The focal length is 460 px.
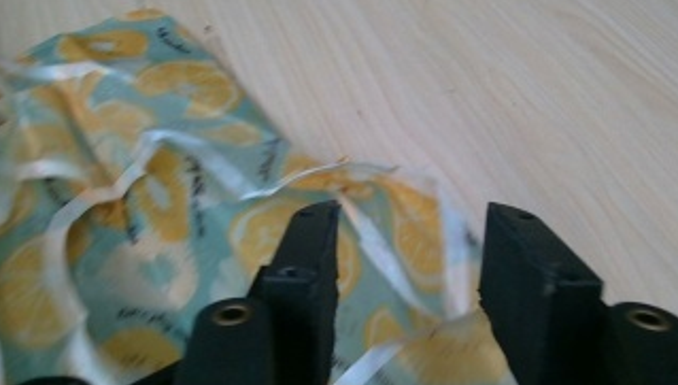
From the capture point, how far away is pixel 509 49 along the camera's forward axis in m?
0.26

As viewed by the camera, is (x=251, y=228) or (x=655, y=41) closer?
(x=251, y=228)

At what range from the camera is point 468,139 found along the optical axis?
235 millimetres

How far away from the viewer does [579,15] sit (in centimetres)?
27.1

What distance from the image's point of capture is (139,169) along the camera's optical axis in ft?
0.72

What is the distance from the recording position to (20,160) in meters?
0.21

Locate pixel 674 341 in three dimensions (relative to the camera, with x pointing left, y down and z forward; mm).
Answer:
(-45, 20, 59)

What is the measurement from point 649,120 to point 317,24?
195 millimetres

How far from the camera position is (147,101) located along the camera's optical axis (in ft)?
0.75

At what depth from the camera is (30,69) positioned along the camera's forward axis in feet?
0.79

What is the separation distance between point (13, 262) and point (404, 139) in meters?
0.18

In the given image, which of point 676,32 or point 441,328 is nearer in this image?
point 441,328

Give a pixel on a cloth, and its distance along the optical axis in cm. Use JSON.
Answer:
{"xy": [128, 226], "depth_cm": 22.7}

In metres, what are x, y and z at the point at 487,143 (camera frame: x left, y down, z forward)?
(-0.076, -0.025, 0.233)

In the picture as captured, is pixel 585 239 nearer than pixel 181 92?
Yes

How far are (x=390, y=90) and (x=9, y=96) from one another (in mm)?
183

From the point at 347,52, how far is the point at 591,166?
148mm

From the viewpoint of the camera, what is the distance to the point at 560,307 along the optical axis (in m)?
0.07
